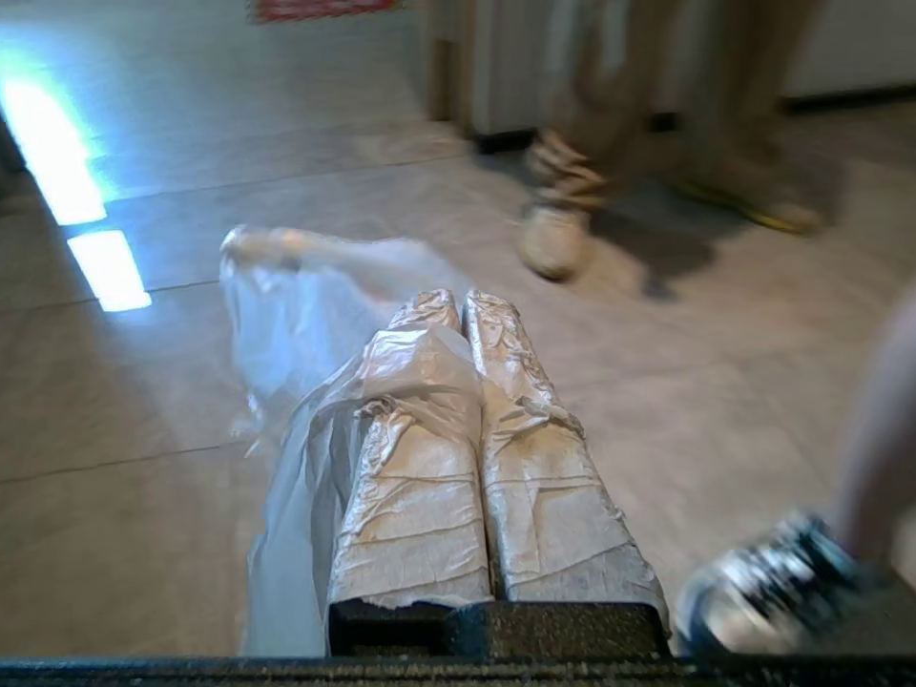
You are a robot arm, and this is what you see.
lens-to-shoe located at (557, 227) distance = 1197 mm.
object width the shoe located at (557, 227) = 125 mm.
